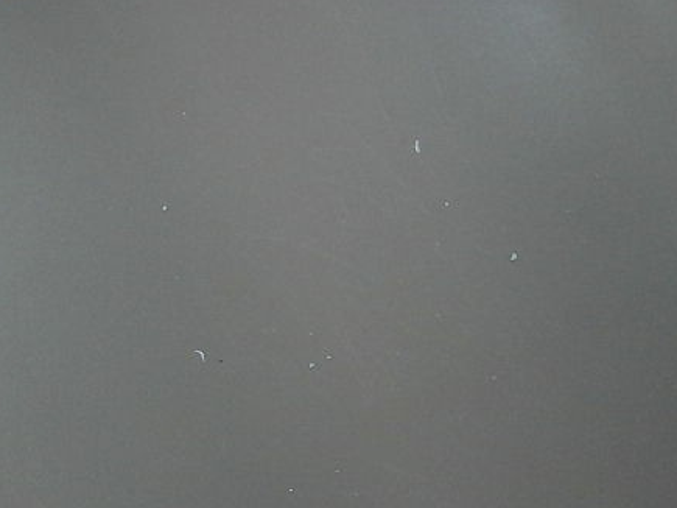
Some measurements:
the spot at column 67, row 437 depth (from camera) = 38.6 cm
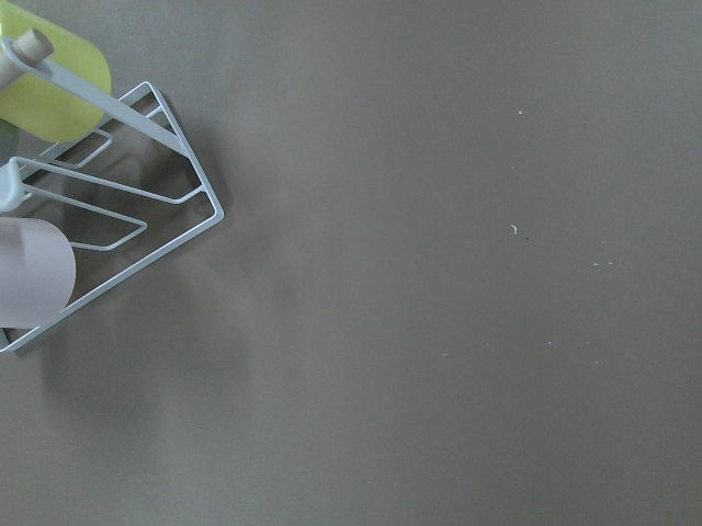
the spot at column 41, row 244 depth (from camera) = 32.0 cm
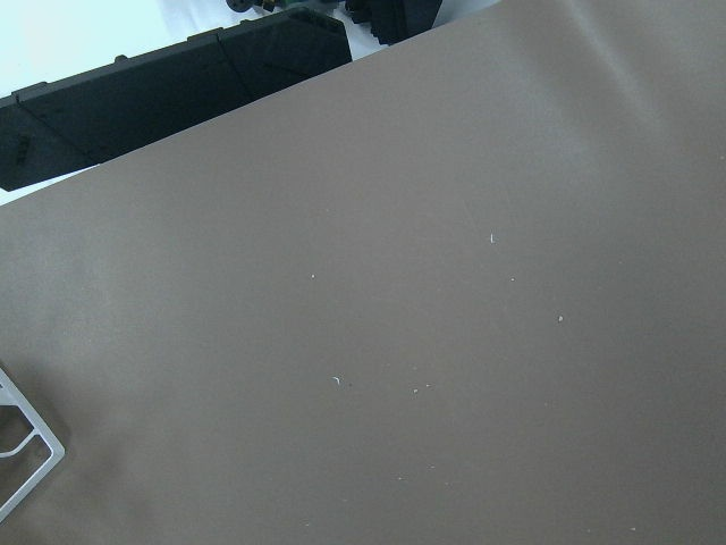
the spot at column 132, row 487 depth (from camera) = 40.7 cm
